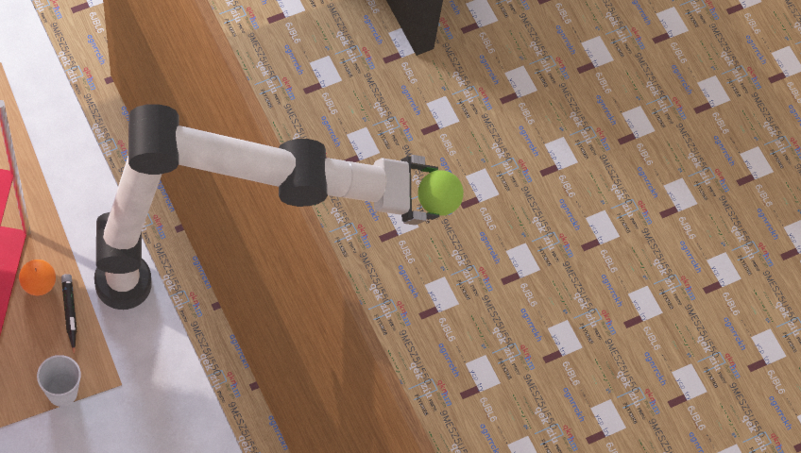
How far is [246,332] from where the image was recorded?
167.41 inches

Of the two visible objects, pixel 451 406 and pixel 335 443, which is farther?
pixel 451 406

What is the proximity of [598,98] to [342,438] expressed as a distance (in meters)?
1.348

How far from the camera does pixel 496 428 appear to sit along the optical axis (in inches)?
171.90

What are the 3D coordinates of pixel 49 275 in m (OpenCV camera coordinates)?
(-0.589, 0.082, 3.428)

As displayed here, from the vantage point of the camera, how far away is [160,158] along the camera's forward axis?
2.965m

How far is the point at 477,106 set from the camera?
4.689m

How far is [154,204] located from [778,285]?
140.2cm

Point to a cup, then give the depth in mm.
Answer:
(59, 379), 3400 mm

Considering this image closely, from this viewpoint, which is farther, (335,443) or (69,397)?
(335,443)

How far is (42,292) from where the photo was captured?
3.432 metres

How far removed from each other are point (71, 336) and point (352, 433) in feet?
1.743

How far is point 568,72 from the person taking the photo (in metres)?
4.745

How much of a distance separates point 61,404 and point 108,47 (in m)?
1.352

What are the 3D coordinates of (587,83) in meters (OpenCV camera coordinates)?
(0.433, -0.332, 4.736)

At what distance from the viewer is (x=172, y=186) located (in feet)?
14.520

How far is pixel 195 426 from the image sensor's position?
339.0 cm

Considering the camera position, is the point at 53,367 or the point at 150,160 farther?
the point at 53,367
